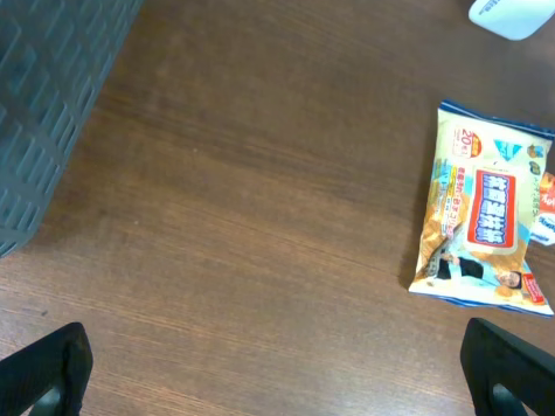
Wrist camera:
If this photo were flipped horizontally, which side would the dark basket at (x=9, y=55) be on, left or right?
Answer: right
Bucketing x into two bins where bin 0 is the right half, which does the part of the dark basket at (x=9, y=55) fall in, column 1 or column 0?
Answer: column 1
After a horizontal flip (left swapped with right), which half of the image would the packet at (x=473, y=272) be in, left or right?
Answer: left
